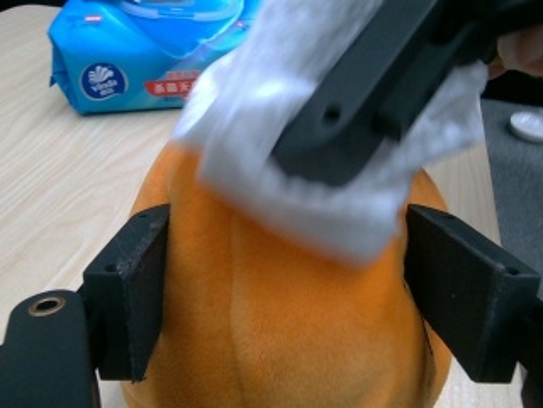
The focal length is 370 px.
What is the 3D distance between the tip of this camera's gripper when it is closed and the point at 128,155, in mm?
194

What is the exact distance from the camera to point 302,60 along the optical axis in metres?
0.063

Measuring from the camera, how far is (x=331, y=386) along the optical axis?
6.9 centimetres

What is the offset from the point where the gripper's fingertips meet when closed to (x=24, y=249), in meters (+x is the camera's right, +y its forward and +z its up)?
(-0.147, 0.092, -0.018)

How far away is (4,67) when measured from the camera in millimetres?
368

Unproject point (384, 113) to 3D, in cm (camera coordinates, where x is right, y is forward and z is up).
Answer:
(2.0, 6.7, 1.6)

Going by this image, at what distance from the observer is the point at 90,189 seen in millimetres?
241

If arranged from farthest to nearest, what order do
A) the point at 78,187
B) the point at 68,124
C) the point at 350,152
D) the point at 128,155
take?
the point at 68,124 → the point at 128,155 → the point at 78,187 → the point at 350,152

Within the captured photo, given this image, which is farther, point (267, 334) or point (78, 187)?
point (78, 187)

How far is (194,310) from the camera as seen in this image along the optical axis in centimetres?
7.6

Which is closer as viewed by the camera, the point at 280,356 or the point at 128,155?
the point at 280,356

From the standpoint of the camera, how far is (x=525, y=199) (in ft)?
3.910

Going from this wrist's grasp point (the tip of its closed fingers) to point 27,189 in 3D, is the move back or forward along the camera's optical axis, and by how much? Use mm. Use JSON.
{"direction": "forward", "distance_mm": 126}

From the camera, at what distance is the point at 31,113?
306 mm

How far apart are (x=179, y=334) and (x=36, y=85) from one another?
14.18 inches

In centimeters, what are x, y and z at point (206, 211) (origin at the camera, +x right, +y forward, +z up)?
(-1.4, 8.0, -0.2)

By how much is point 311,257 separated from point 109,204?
0.194 m

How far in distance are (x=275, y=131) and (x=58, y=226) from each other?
0.203m

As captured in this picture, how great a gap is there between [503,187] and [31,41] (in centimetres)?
132.6

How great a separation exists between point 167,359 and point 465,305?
6.1 centimetres

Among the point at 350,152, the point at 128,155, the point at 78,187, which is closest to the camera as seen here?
the point at 350,152

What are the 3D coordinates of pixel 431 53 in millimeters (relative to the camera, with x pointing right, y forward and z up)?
(30, 70, 28)

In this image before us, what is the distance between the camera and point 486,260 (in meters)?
0.065

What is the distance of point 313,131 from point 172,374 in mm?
59

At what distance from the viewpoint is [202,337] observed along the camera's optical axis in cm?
7.5

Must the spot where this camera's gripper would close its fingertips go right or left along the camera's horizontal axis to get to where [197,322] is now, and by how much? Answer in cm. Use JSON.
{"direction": "left", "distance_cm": 2.1}
